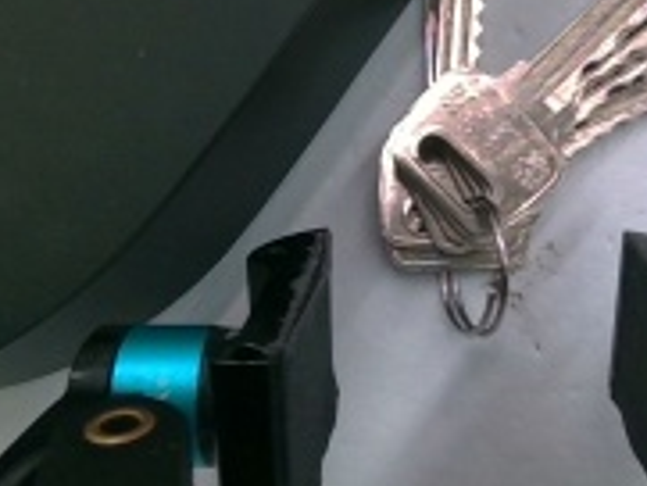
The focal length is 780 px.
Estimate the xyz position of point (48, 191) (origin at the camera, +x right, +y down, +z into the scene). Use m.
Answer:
(-0.048, -0.009, 0.141)

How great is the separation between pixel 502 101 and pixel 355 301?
0.131 ft

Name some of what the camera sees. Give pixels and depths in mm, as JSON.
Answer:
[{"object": "black oval tray", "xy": [234, 209], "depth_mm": 123}]

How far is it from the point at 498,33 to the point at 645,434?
0.071 metres

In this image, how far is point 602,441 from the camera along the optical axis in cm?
11.5

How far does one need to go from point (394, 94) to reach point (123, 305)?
0.180 feet

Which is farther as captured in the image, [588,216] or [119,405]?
[588,216]

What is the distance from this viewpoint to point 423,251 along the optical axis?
0.123 meters

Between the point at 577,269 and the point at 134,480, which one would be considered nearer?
the point at 134,480

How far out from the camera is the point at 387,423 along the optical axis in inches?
4.83

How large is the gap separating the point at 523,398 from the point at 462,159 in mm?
39

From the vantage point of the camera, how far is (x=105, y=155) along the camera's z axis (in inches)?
5.50

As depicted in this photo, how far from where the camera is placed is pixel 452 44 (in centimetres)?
12.7

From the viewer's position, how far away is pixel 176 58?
13.9 cm

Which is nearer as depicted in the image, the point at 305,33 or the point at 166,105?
the point at 305,33

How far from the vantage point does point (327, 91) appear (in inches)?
4.83

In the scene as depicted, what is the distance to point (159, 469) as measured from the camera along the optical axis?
6.5cm

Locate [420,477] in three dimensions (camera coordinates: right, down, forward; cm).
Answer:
(1.5, 3.7, 12.0)
